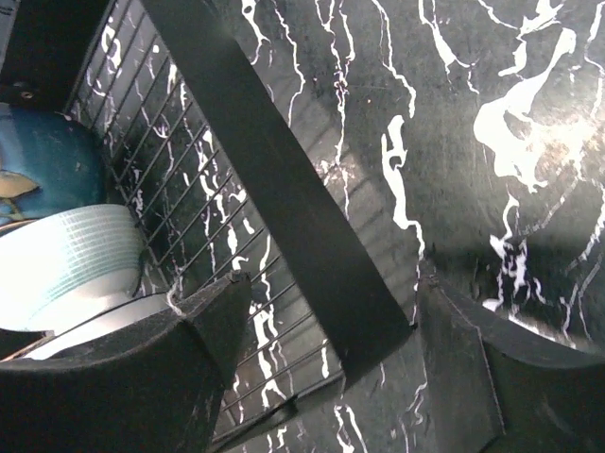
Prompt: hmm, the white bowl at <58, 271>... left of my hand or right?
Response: Left

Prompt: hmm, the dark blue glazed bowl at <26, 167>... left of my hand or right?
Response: Left

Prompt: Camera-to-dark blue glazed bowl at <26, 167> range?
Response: 251mm

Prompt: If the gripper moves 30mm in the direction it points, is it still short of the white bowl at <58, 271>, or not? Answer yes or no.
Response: Yes

